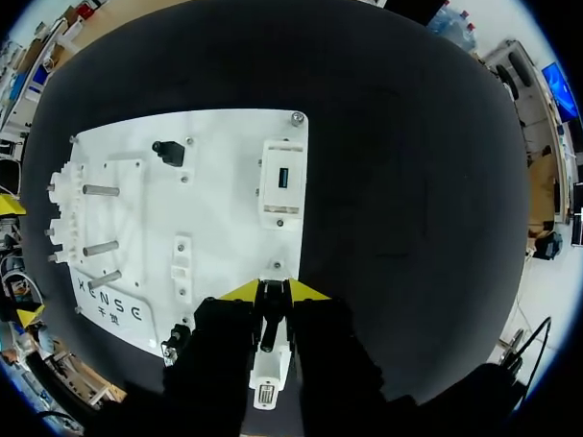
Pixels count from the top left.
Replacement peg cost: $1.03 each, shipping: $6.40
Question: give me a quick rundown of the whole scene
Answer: A white board with metal pegs and several connector-like fittings sits on a black work surface, seen through a wide-angle lens. The gripper reaches in from the bottom of the view, and there's a cluttered room with desks and a screen around the edges.

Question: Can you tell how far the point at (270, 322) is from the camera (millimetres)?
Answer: 88 mm.

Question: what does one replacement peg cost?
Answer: One replacement peg costs $1.03.

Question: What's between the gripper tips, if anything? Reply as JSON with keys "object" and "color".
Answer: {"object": "slender part, exact type unclear", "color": "black"}

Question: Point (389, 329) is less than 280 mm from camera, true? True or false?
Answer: true

